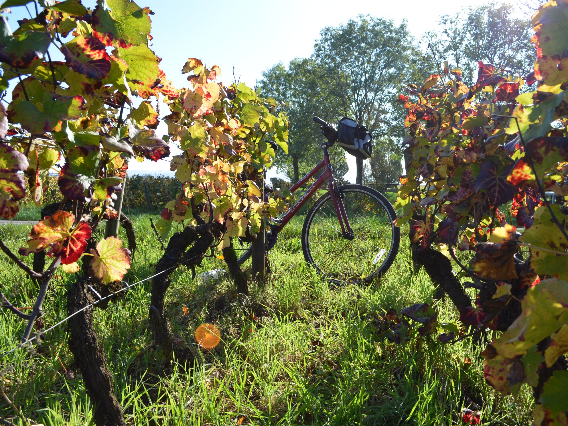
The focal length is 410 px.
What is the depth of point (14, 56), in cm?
96.7
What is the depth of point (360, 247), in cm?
306.7
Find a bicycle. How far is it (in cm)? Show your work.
Pixel: (340, 226)
Edge pixels: (297, 182), (384, 271)
Size in pixels = √((384 − 297)² + (271 − 182)²) = 124 px
Actual size ≈ 91.4 cm
Depth = focal length × actual size / size in pixels = 410 × 91.4 / 124 = 302.2 cm
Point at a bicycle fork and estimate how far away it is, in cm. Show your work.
Pixel: (340, 209)
Edge pixels: (330, 178), (349, 239)
Size in pixels = √((349 − 330)² + (239 − 178)²) = 64 px
Actual size ≈ 44.3 cm
Depth = focal length × actual size / size in pixels = 410 × 44.3 / 64 = 283.8 cm
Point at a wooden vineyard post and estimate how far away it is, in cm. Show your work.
Pixel: (260, 246)
Edge pixels: (258, 283), (265, 170)
Size in pixels = √((265 − 258)² + (283 − 170)²) = 113 px
Actual size ≈ 68.8 cm
Depth = focal length × actual size / size in pixels = 410 × 68.8 / 113 = 249.6 cm
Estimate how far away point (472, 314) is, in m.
1.358
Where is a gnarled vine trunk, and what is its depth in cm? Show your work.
Pixel: (164, 279)
Edge pixels: (153, 340), (193, 226)
Size in pixels = √((193 − 153)² + (340 − 226)²) = 121 px
Actual size ≈ 53.5 cm
Depth = focal length × actual size / size in pixels = 410 × 53.5 / 121 = 181.3 cm
